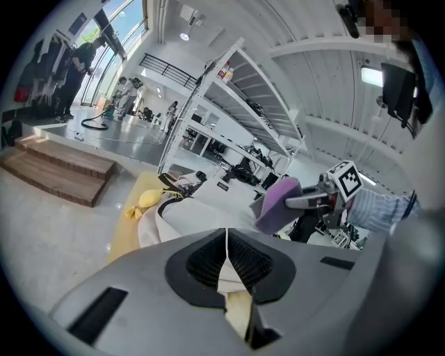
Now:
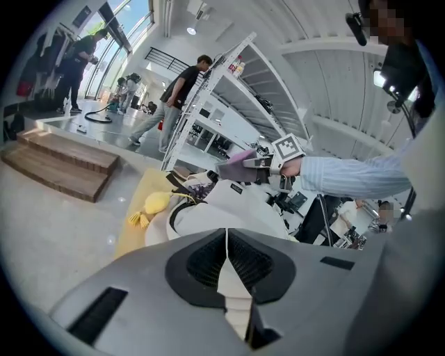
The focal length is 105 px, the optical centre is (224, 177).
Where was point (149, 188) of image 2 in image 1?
[143, 188]
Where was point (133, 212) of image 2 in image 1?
[128, 208]
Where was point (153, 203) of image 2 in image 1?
[146, 198]
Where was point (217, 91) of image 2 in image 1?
[209, 96]
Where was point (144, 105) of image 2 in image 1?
[140, 111]
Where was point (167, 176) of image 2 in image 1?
[159, 177]
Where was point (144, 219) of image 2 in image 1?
[138, 212]
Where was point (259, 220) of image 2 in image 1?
[244, 214]
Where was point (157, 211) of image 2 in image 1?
[149, 205]
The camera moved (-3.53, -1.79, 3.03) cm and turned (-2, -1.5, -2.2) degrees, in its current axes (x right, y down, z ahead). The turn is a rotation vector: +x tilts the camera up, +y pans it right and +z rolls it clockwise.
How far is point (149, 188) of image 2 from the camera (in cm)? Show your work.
Same point in image 1: (143, 188)
Lens distortion: too large to triangulate
Depth by eye ≈ 27.1 cm
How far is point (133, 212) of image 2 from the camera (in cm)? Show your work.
Same point in image 1: (128, 208)
Lens distortion: too large to triangulate
Depth by eye ≈ 18.3 cm
